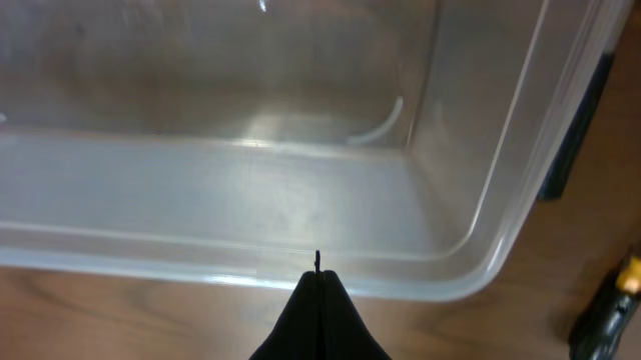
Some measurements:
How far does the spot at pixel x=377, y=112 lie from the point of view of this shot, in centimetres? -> 18.5 centimetres
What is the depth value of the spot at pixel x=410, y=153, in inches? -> 7.6 inches
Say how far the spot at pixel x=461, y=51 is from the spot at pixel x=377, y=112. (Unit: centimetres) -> 5.2 centimetres
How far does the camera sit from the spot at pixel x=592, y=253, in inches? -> 8.4 inches
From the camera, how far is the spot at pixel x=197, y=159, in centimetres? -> 20.6 centimetres
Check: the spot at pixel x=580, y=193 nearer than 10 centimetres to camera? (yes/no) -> No
